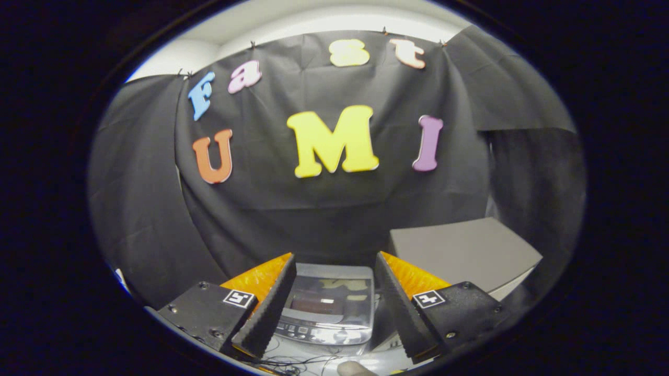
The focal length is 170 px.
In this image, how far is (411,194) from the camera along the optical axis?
73.6 cm

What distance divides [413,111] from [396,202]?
48.5cm

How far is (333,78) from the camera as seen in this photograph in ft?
1.85

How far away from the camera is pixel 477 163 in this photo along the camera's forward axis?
24.76 inches

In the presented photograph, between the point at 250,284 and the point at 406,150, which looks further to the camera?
the point at 406,150

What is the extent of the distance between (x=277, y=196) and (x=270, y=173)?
0.12 meters

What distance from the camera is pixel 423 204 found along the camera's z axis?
75.0cm

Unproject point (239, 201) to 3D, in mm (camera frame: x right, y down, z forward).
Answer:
(-511, 65, 749)

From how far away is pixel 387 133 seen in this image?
2.119ft

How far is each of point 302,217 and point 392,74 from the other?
87.3 centimetres

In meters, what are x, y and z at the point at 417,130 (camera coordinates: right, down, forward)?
(0.345, -0.300, 0.640)

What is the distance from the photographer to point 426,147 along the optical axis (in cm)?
66.3

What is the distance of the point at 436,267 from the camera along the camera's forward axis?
0.960 feet

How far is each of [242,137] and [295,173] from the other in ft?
1.10

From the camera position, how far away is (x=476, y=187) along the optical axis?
656mm

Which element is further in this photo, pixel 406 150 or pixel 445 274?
pixel 406 150

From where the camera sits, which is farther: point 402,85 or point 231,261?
point 231,261
